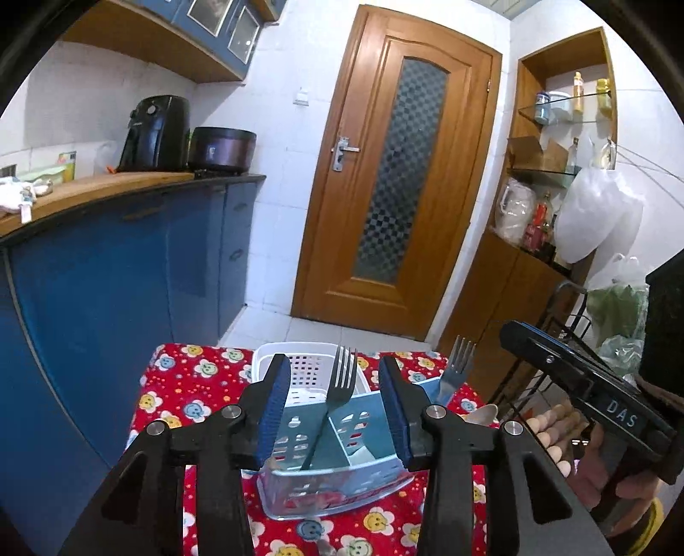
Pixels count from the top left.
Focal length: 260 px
The camera sees the surface at (x=496, y=117) at a depth of 41 inches.
Going straight from the surface at (x=350, y=256) to the surface at (x=473, y=382) covers 36 inches.
distance from the surface at (x=204, y=377) to the surface at (x=439, y=125) is roughly 57 inches
The surface at (x=350, y=256) lies at roughly 56 inches from the camera.
Comparing how far the surface at (x=455, y=122) and the surface at (x=204, y=377) are from the camera, the nearer is the surface at (x=204, y=377).
The surface at (x=439, y=125) sits 43 inches from the camera.
The surface at (x=473, y=382) lies at roughly 41 inches from the camera.
Straight-line distance, the surface at (x=496, y=117) to the surface at (x=455, y=122): 12 inches.
